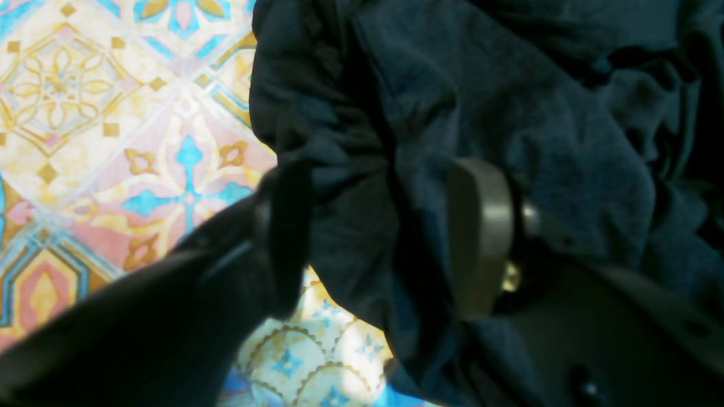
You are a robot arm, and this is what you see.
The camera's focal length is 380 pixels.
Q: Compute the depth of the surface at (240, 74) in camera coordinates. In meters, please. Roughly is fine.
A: 0.21 meters or so.
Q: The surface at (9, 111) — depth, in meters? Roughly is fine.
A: Around 0.20 meters.
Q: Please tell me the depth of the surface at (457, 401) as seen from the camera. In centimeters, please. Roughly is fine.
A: I'd estimate 17 centimeters.
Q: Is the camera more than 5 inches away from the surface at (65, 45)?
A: Yes
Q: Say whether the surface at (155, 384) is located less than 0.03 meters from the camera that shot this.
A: No
